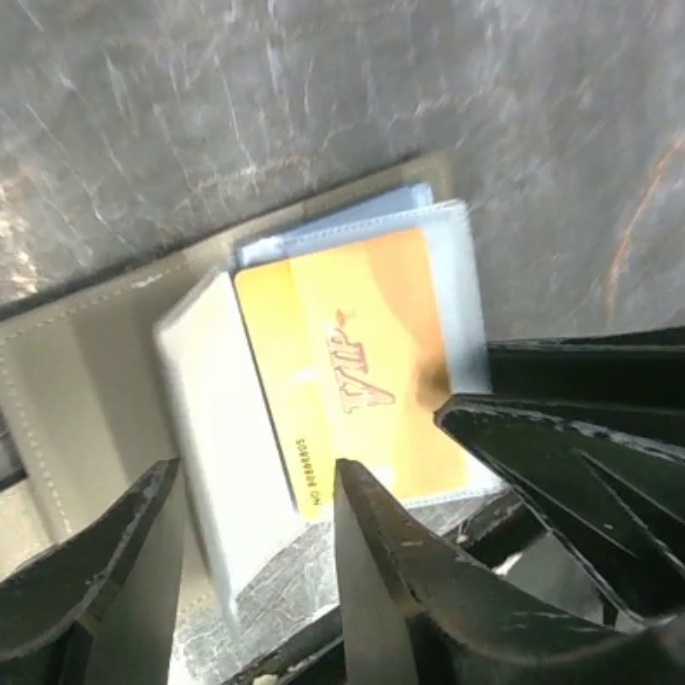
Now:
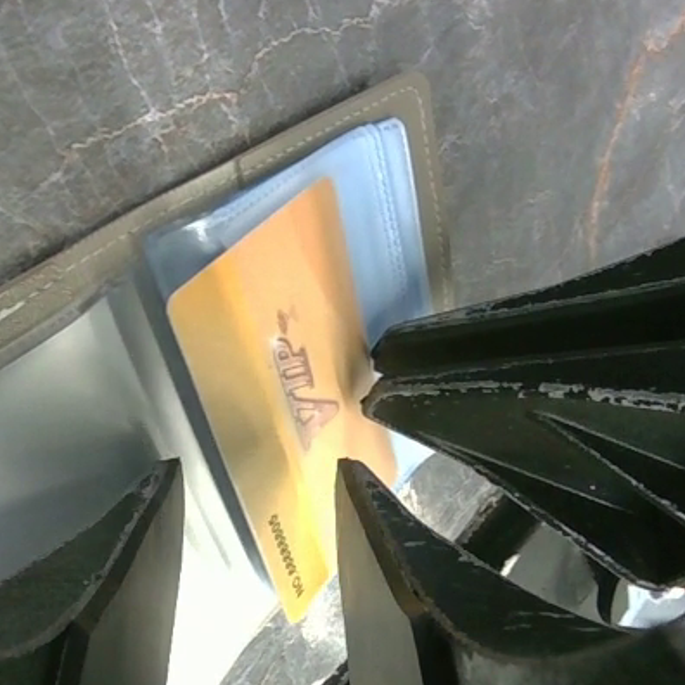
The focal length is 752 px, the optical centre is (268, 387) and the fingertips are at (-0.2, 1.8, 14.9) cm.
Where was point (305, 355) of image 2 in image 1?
[361, 347]
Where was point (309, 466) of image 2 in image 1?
[342, 422]
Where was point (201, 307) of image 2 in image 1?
[273, 295]
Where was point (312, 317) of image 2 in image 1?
[371, 321]
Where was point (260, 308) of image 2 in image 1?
[320, 304]
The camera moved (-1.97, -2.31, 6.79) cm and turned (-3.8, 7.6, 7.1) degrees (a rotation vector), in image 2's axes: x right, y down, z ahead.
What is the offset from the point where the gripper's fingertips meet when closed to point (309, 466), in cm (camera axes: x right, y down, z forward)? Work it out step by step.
Match in image 1: (342, 422)
Lens distortion: small
Corrected for the turn = (342, 422) rotated by (3.8, -7.6, -7.1) degrees = (243, 369)
Parallax in y = 369 - 466 = -97 px
Pixels from centre = 369 - 387 = -18 px
Depth = (focal length * move down - pixels from centre * move ahead) / parallax = (752 * (-2.31) - (-18) * 6.79) / (-97) = (-1737.12 - (-122.22)) / (-97) = -1614.9 / (-97) = 16.6 cm
Right of the camera = (x - centre x) * depth / focal length = (309 - 268) * 16.6 / 752 = 0.9 cm
Down from the camera = (y - centre y) * depth / focal length = (466 - 387) * 16.6 / 752 = 1.7 cm
Offset = (right, down, depth) - fingertips = (0.9, 1.7, 16.6) - (-0.2, 1.8, 14.9) = (1.1, -0.1, 1.7) cm
Between the fingers? maybe
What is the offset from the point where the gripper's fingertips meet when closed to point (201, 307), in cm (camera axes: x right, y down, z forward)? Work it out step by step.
Match in image 1: (273, 295)
Lens distortion: small
Corrected for the turn = (273, 295) rotated by (3.8, -7.6, -7.1) degrees = (158, 249)
Parallax in y = 249 - 307 = -58 px
Pixels from centre = 249 - 387 = -138 px
Depth = (focal length * move down - pixels from centre * move ahead) / parallax = (752 * (-2.31) - (-138) * 6.79) / (-58) = (-1737.12 - (-937.02)) / (-58) = -800.1 / (-58) = 13.8 cm
Right of the camera = (x - centre x) * depth / focal length = (201 - 268) * 13.8 / 752 = -1.2 cm
Down from the camera = (y - centre y) * depth / focal length = (307 - 387) * 13.8 / 752 = -1.5 cm
Offset = (right, down, depth) - fingertips = (-1.2, -1.5, 13.8) - (-0.2, 1.8, 14.9) = (-1.0, -3.3, -1.1) cm
Between the fingers? no
